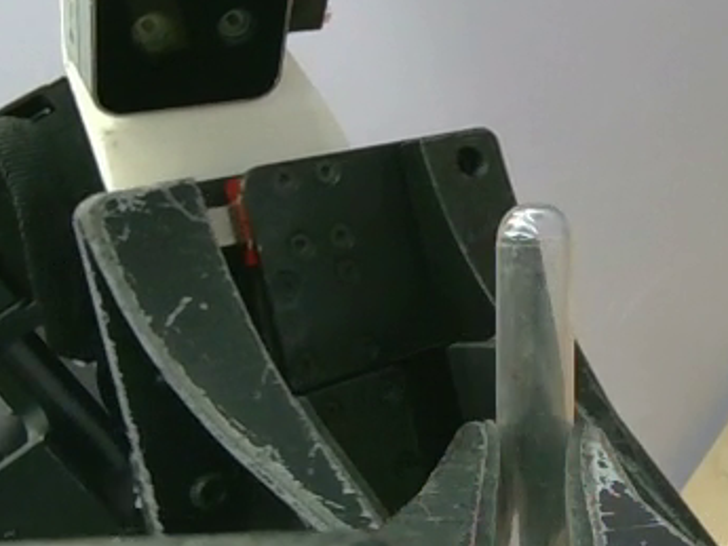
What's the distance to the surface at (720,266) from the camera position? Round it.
73 centimeters.
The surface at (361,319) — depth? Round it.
21 centimeters.
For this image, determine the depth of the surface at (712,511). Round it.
66 centimeters.
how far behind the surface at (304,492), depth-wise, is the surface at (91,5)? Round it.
3 centimeters.
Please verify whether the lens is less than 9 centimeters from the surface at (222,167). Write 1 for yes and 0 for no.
0
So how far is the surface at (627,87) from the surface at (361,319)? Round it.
55 centimeters.
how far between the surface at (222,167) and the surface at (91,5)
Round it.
4 centimeters.
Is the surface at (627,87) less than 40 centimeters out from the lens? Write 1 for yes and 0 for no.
0
